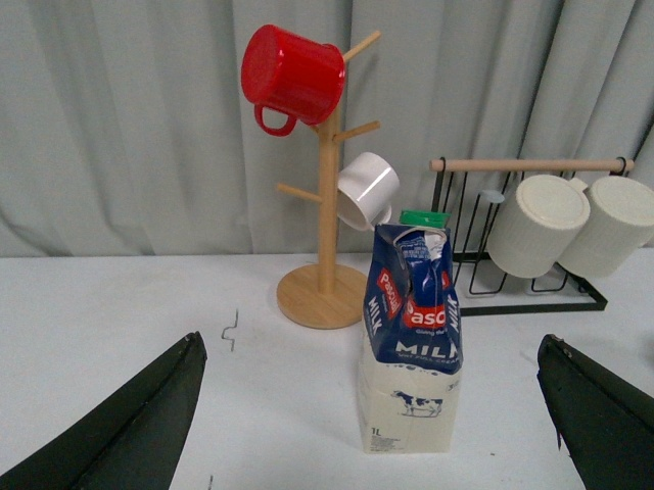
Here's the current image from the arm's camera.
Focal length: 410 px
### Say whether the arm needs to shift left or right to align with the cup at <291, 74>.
I'm going with left.

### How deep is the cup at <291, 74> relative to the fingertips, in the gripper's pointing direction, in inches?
11.0 inches ahead.

